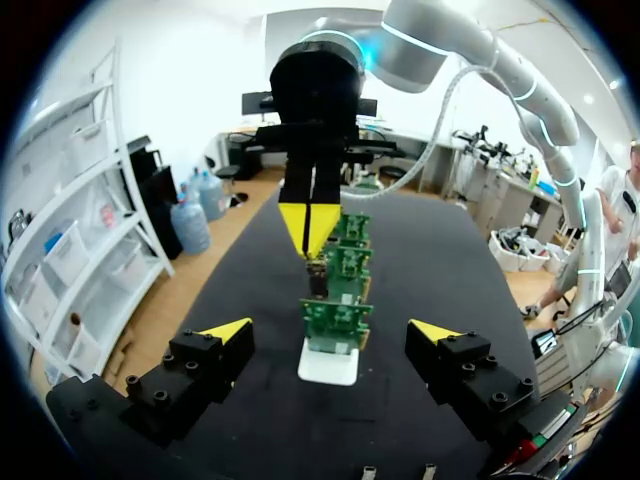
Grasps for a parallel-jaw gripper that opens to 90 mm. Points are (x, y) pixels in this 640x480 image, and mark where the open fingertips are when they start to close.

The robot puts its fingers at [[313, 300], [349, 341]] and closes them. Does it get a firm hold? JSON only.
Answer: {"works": true}

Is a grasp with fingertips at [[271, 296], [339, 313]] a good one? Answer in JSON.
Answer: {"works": false, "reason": "finger_hits_object"}

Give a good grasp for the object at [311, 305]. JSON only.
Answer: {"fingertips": [[290, 316], [377, 324]]}

